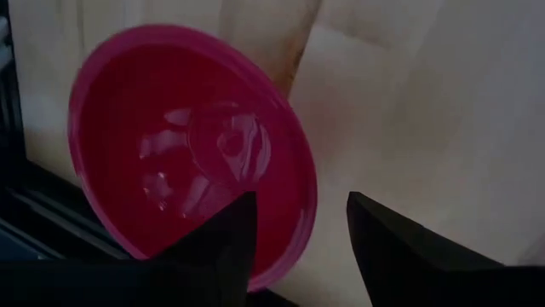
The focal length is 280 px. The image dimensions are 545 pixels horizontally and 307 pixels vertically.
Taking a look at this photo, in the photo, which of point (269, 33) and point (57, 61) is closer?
point (269, 33)

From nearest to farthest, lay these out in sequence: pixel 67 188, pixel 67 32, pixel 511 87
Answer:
pixel 511 87 < pixel 67 32 < pixel 67 188

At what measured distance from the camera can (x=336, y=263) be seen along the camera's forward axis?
5.98 inches

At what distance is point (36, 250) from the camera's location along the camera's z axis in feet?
0.683

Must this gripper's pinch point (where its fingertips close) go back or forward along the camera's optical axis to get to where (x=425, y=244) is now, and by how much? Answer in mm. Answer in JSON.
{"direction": "back", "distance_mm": 45}

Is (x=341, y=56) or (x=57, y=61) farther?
(x=57, y=61)

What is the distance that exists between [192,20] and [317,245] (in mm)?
134

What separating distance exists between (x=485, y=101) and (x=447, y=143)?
0.021 m

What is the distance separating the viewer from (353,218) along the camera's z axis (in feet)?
0.318

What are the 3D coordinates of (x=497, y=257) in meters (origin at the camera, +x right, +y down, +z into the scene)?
(0.099, 0.046, 0.122)

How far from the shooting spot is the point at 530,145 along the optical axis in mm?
105

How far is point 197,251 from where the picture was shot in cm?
6.1

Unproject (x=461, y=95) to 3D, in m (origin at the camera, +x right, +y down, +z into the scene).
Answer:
(0.074, -0.023, 0.108)

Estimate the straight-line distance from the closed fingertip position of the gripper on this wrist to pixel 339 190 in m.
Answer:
0.036

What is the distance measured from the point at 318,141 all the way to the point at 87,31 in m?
0.148

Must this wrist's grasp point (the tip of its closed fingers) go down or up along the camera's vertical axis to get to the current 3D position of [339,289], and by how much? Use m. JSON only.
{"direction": "down", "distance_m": 0.058}

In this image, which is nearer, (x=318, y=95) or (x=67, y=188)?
(x=318, y=95)

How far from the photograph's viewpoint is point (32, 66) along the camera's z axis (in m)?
0.184

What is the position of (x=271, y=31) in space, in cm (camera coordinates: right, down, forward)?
(-0.2, -5.6, 12.6)

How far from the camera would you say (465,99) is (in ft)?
0.354

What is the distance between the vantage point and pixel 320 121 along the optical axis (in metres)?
0.131

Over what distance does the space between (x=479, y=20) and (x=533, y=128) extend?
45mm

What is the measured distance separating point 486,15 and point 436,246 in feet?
0.286

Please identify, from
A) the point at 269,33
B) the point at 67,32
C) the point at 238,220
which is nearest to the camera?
the point at 238,220

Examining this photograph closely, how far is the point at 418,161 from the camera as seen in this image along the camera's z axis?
12.1 cm

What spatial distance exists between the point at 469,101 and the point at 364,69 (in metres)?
0.043

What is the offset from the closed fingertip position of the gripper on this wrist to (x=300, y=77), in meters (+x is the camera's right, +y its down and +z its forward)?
(0.001, -0.054, 0.019)
